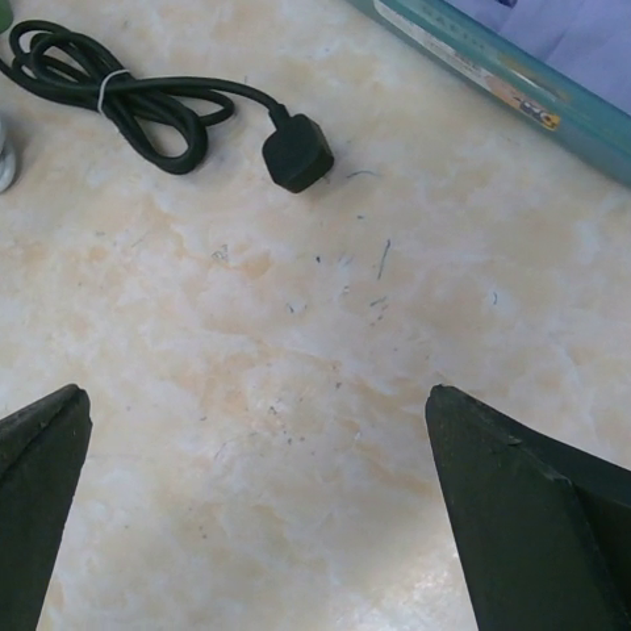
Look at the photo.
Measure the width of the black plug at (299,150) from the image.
I'd say 1.5 inches.
